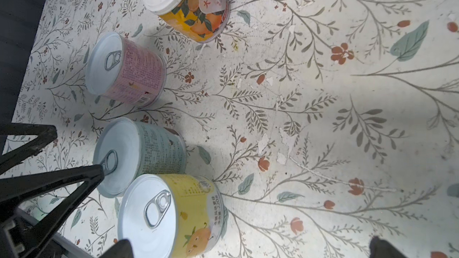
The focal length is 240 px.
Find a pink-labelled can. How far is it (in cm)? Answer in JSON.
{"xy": [126, 70], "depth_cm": 27.6}
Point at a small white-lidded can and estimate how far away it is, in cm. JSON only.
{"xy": [138, 147], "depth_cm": 23.1}
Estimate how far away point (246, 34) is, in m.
0.268
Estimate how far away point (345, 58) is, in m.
0.208
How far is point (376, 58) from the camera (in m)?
0.195
